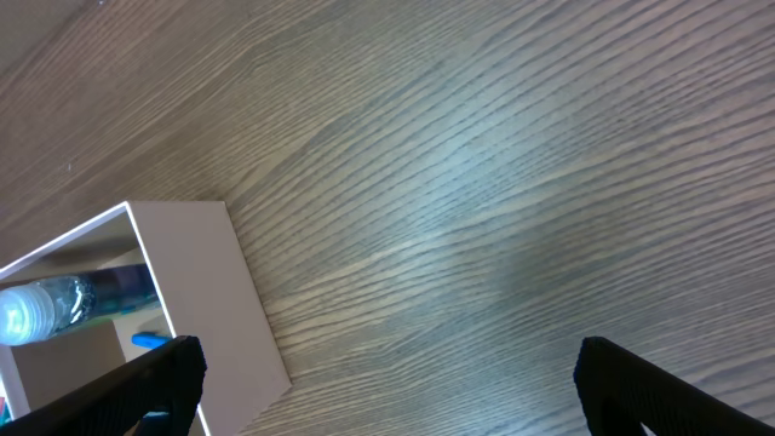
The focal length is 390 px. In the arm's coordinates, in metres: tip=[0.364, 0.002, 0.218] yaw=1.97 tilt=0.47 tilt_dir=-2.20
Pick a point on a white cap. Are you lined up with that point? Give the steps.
White cap: pixel (28, 314)
Going straight down, the gripper lands at: (459, 252)
Error right in the image ≈ -0.293 m
Error up in the image ≈ -0.040 m
Image right, in the arm's axes = (cos(yaw), sin(yaw)) = (cos(1.97), sin(1.97)) = (-0.389, 0.921)
Image up, in the arm's axes = (-sin(yaw), cos(yaw)) = (-0.921, -0.389)
Move = error right × image right + error up × image up = -0.293 × (-0.389, 0.921) + (-0.040) × (-0.921, -0.389) = (0.151, -0.254) m
Goal = tip + move = (0.364, 0.002) + (0.151, -0.254) = (0.515, -0.252) m
Length of the move = √(0.151² + (-0.254)²) = 0.295 m
Lined up (within 0.02 m)? 0.295 ≥ 0.02, so no
